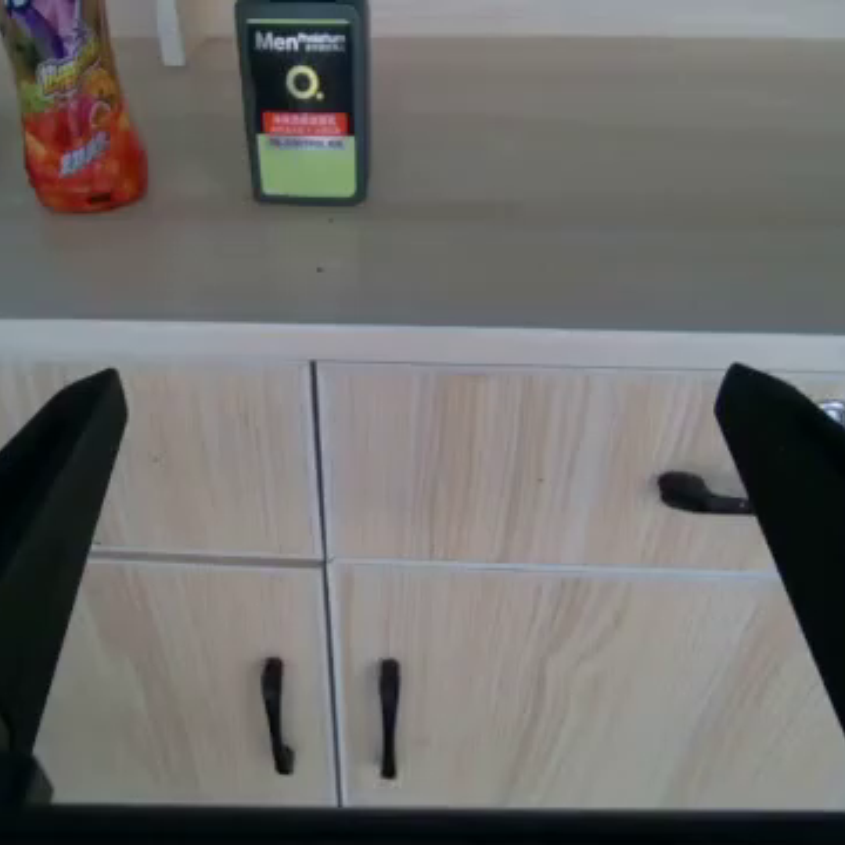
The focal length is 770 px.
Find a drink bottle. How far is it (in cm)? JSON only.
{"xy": [69, 106], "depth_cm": 37.3}
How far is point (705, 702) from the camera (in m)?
0.515
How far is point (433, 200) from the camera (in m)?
0.418
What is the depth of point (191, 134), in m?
0.501
